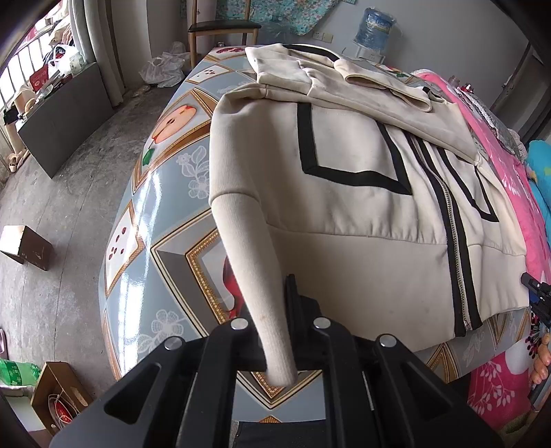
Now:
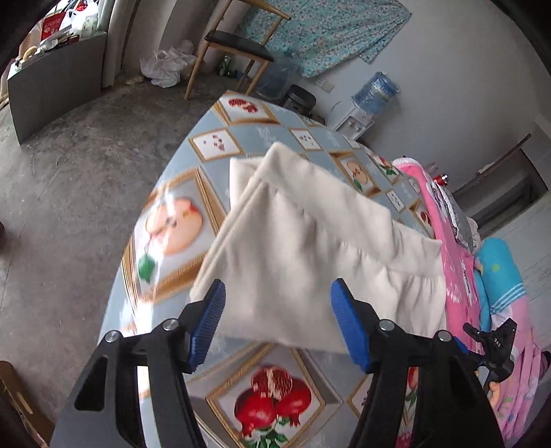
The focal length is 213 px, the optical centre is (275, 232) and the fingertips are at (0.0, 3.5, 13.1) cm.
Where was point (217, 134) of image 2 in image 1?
[208, 69]
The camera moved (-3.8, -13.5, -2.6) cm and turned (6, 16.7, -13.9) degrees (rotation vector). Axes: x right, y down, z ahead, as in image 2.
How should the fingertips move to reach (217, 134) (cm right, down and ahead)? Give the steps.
Same point in image 1: (208, 69)
Lens distortion: too large to triangulate
Depth ≈ 29.5 cm
Right of the camera ≈ -8.9 cm
Down from the camera ≈ -15.0 cm
Offset = (right, down, depth) - fingertips = (-8.9, -15.0, 29.5) - (0.0, 3.5, 13.1) = (-8.9, -18.5, 16.4) cm
If I closed now, would that point be between the fingertips? no
